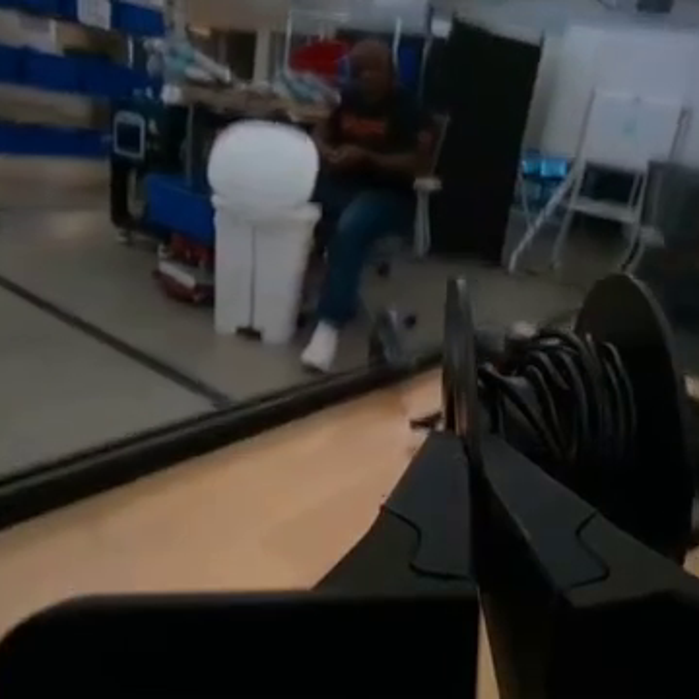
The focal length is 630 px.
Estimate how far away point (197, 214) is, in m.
3.02
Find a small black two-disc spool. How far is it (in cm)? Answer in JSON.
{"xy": [655, 466], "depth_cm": 13.3}
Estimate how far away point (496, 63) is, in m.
3.79
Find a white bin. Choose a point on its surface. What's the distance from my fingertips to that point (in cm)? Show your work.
Where the fingertips would meet: pixel (477, 464), depth ≈ 11.0 cm
White bin: pixel (263, 253), depth ≈ 264.9 cm
Forward = object depth - fingertip depth = 264.9 - 11.0 = 253.9 cm
Right of the fingertips ≈ -66.9 cm
Down from the fingertips ≈ -44.6 cm
Distance = sqrt(forward^2 + right^2 + down^2) = sqrt(253.9^2 + (-66.9)^2 + (-44.6)^2) = 266.3 cm
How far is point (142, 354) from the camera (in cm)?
246.3
